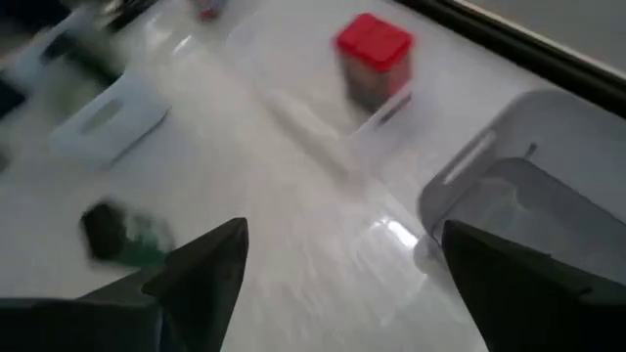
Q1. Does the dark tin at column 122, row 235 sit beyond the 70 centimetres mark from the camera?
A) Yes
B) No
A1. B

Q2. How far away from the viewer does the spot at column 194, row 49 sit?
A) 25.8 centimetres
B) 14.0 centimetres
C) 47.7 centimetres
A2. C

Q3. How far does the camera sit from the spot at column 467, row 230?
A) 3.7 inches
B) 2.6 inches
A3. A

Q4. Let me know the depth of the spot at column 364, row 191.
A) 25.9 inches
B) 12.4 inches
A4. B

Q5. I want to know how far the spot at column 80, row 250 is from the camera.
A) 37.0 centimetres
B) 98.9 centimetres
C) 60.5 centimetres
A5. A

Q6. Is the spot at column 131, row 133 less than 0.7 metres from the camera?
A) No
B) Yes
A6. B

